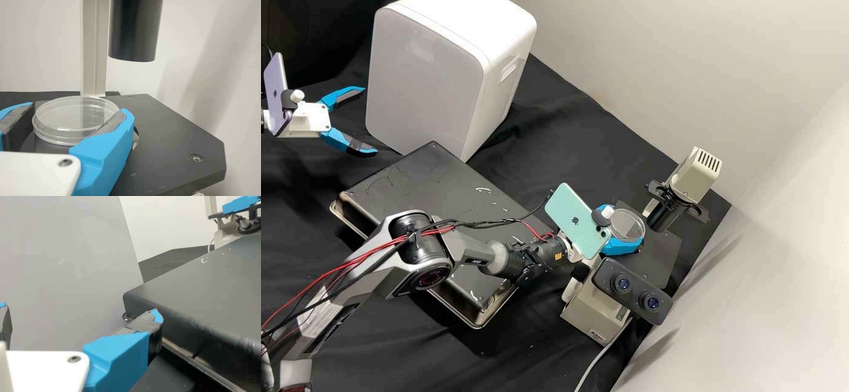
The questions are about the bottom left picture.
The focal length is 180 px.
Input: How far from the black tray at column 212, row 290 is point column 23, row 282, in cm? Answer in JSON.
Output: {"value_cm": 23.4}
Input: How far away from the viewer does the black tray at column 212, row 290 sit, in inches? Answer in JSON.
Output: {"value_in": 8.7}
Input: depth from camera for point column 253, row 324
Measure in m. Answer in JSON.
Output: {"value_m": 0.148}
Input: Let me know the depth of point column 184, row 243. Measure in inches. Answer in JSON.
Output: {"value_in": 36.3}
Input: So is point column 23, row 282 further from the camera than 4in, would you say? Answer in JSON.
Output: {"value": true}
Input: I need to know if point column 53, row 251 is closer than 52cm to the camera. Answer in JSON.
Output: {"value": true}
